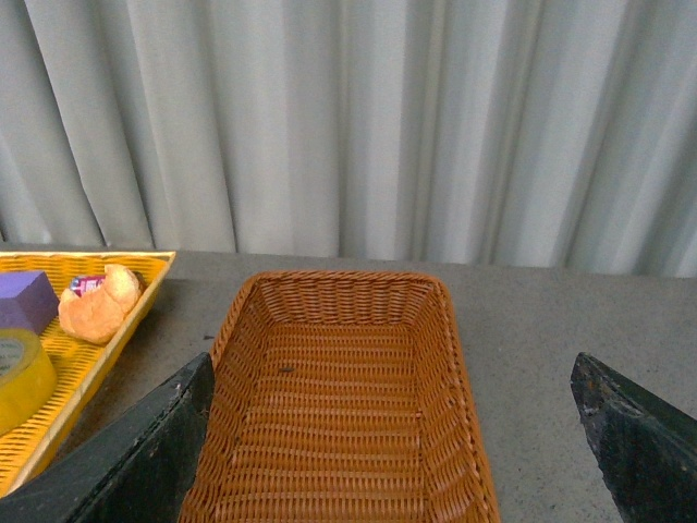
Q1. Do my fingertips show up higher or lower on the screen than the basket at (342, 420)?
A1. higher

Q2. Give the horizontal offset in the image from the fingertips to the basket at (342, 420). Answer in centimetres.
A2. left: 1.5 cm

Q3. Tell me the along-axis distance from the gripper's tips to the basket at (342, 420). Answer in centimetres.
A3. ~21.1 cm

